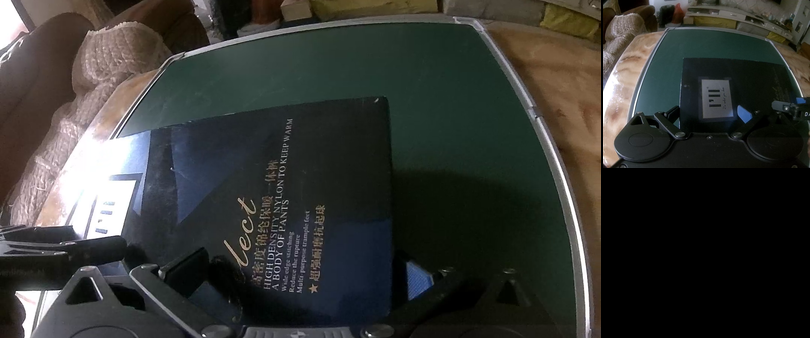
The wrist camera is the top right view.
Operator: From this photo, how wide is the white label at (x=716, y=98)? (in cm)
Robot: 4.4 centimeters
